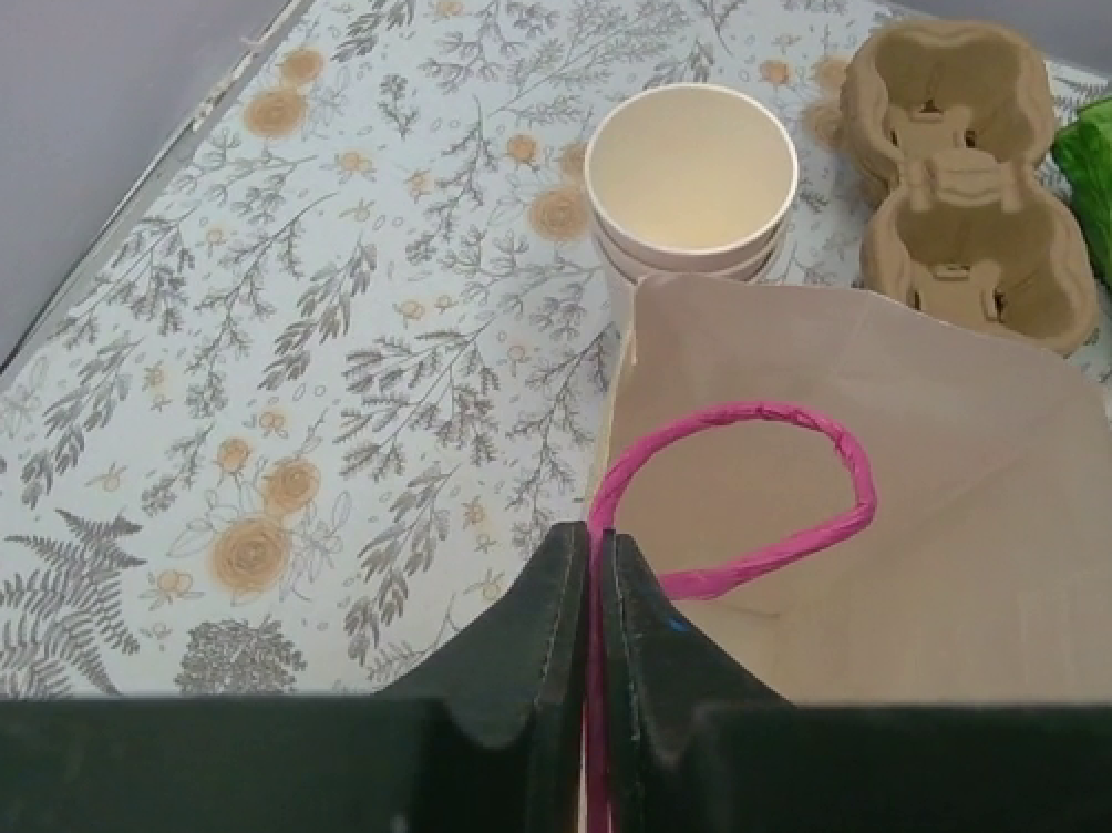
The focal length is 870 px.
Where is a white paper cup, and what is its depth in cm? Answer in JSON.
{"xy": [692, 165], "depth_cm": 36.6}
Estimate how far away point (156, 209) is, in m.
0.53
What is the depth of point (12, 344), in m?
0.50
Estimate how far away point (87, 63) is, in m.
0.48
